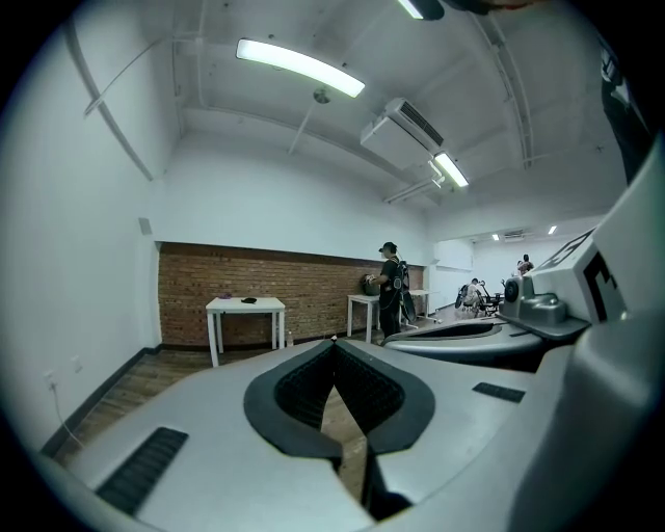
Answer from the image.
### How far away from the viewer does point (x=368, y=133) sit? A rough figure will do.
Approximately 162 cm.

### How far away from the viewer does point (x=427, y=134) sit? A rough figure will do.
Approximately 141 cm.

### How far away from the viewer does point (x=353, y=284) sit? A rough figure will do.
Approximately 289 cm.

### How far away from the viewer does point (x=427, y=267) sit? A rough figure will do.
Approximately 410 cm.

